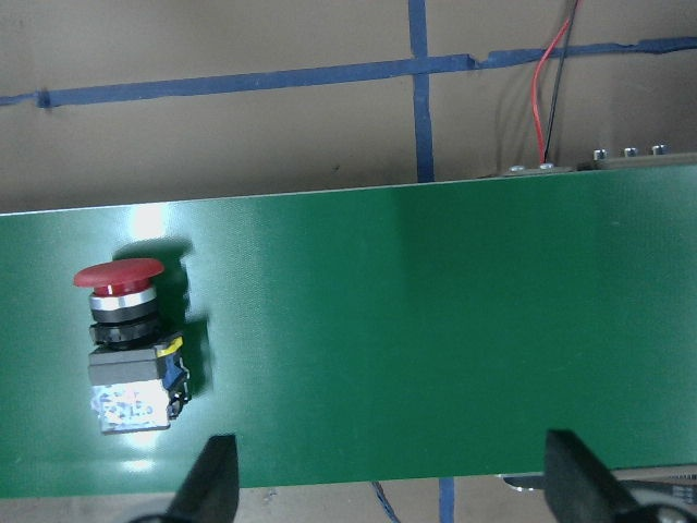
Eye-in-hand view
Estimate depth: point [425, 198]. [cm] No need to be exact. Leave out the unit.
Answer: 25
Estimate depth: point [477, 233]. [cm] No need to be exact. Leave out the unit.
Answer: 25
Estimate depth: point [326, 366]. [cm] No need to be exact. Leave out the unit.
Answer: 26
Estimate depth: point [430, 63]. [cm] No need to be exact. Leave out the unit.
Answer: 31
